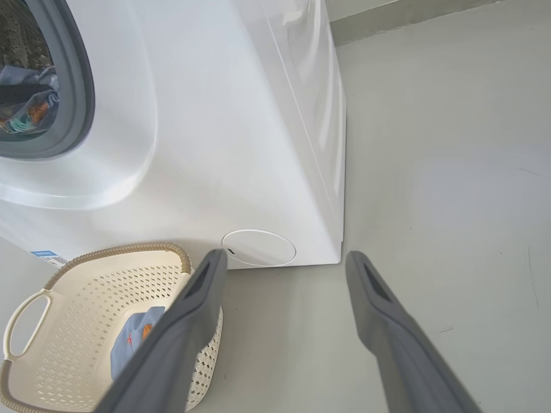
what's the real distance point [12, 195] to point [370, 173]
Report lengths in millimetres. Answer: 581 mm
Quick check: how far is point [547, 108] from point [331, 252]? Report lengths in millimetres. Answer: 453 mm
Please tell me the depth of point [438, 147] as seen from the camera. Report lengths in millimetres. Answer: 527 mm
Depth reading at point [213, 173]? Report lengths in millimetres. Answer: 322 mm
If you stretched a string from point [107, 96] straight to point [213, 173], how long would it be? Report lengths in millimetres. Answer: 124 mm
is the camera less than 400 mm away from point [370, 173] Answer: no
